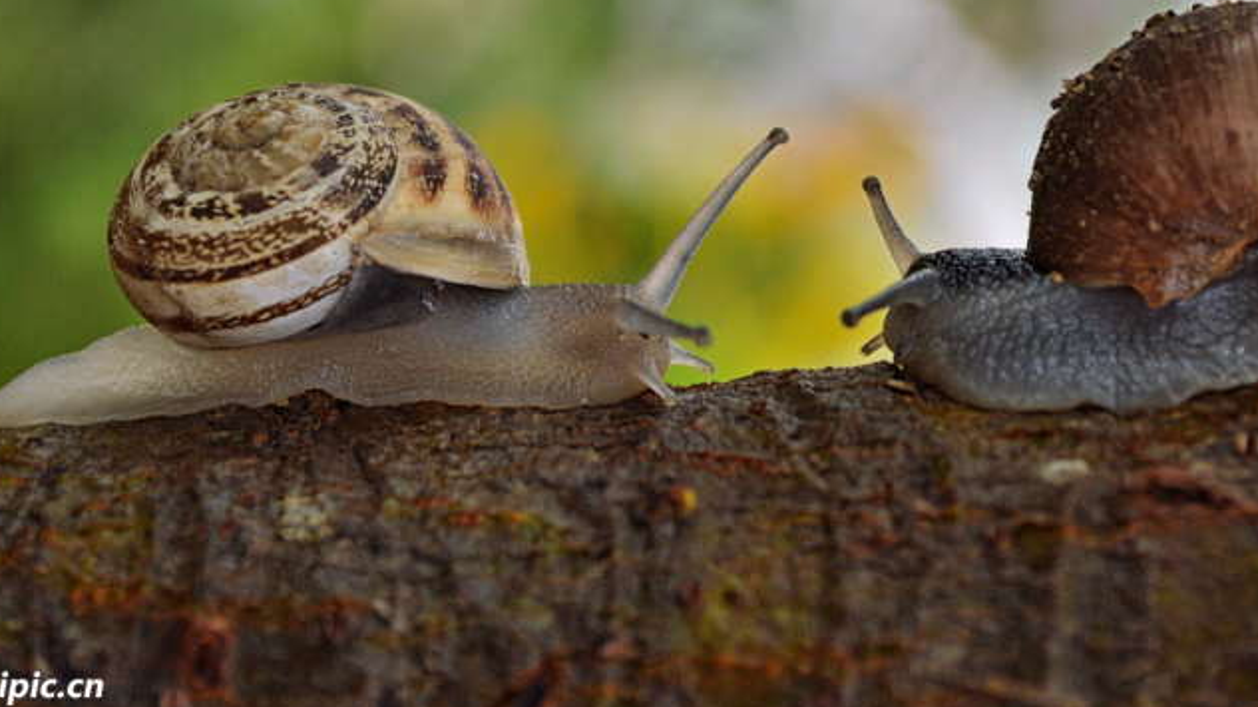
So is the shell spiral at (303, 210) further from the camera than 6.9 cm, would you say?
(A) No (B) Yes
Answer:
(B) Yes
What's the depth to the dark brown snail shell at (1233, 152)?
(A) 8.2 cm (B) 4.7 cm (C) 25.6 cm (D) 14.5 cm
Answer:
(D) 14.5 cm
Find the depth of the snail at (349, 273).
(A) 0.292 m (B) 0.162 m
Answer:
(B) 0.162 m
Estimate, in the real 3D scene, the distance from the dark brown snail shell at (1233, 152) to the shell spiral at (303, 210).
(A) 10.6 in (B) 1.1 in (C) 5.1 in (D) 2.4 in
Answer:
(D) 2.4 in
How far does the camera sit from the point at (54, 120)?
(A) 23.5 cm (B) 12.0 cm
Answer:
(A) 23.5 cm
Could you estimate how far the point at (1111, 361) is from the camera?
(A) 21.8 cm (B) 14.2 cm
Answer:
(B) 14.2 cm
